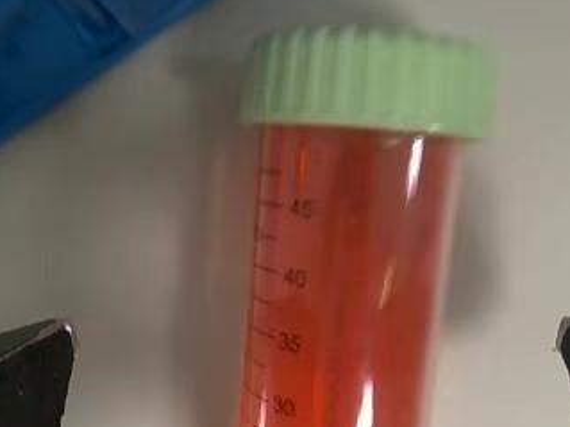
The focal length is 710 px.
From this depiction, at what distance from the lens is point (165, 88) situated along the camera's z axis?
11.1 cm

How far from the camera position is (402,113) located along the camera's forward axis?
3.51 inches

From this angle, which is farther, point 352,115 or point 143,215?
point 143,215

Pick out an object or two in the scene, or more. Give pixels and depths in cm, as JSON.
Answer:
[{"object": "loose test tube", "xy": [349, 390], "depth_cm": 9.2}]

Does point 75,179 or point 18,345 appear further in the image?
point 75,179

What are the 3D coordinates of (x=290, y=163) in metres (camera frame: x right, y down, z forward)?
(0.001, -0.006, 0.093)

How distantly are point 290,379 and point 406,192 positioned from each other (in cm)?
2.9

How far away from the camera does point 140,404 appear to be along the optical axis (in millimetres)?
114

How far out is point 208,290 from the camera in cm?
11.4

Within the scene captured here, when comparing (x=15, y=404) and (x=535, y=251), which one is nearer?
(x=15, y=404)

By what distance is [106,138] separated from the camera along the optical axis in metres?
0.111

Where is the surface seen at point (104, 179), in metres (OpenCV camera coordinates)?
(-0.028, -0.005, 0.112)

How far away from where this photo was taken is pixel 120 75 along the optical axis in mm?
111

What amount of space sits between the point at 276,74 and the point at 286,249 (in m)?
0.022

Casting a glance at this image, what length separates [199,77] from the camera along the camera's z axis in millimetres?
112

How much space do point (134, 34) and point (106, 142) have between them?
1.8 cm

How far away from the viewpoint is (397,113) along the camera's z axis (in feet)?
0.292

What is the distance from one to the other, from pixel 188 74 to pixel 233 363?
47 mm
